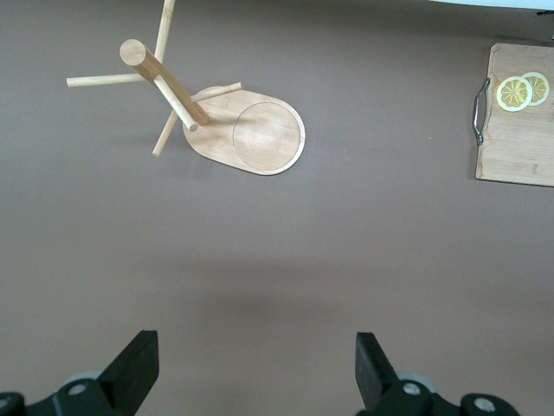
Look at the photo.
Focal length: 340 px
Estimate how far from the lens the wooden cutting board at (518, 147) is. The depth is 583 mm.
I want to know how far the bamboo rack at (260, 135) is from the camera. I'd say 592 mm.
Please tell me the depth of the surface at (332, 281) as seen from the camera. Estimated at 618 mm.
Give me the direct distance from the wooden cutting board at (518, 147) to the bamboo rack at (260, 135). approx 455 mm
How far off is the surface at (452, 139) from the surface at (219, 277)? 491 mm or so.
Would the surface at (452, 139) be more than 300 mm from the camera in this shot? Yes
